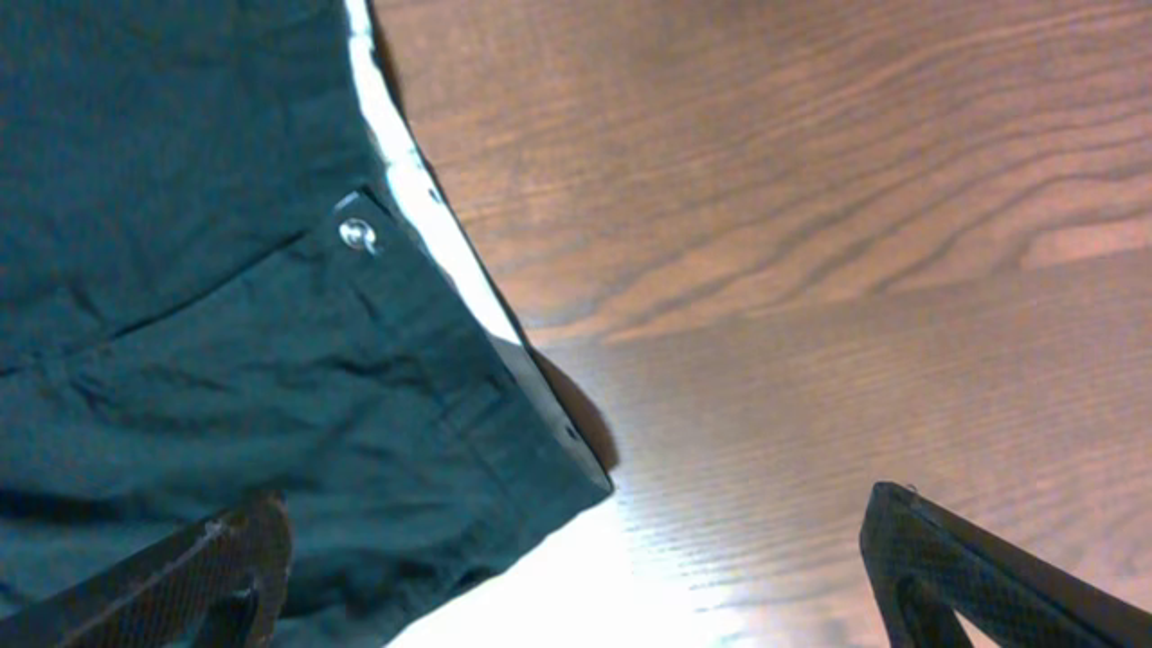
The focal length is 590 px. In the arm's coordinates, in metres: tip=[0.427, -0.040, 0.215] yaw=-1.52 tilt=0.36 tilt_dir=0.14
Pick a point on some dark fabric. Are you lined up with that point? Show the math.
Dark fabric: at (238, 357)
Where the gripper would land: (586, 355)
Offset right in the picture ≈ -0.196 m
Offset up in the picture ≈ -0.003 m
Picture right, in the arm's axes = (cos(yaw), sin(yaw)) = (cos(-1.52), sin(-1.52)) = (0.051, -0.999)
Picture up, in the arm's axes = (-sin(yaw), cos(yaw)) = (0.999, 0.051)
Move = offset right * picture right + offset up * picture up = -0.196 * (0.051, -0.999) + (-0.003) * (0.999, 0.051) = (-0.013, 0.196) m
Target = tip + move = (0.427, -0.040) + (-0.013, 0.196) = (0.414, 0.156) m
Distance to move = sqrt((-0.013)^2 + 0.196^2) = 0.196 m
Lined up (within 0.02 m)? 0.196 >= 0.02, so no
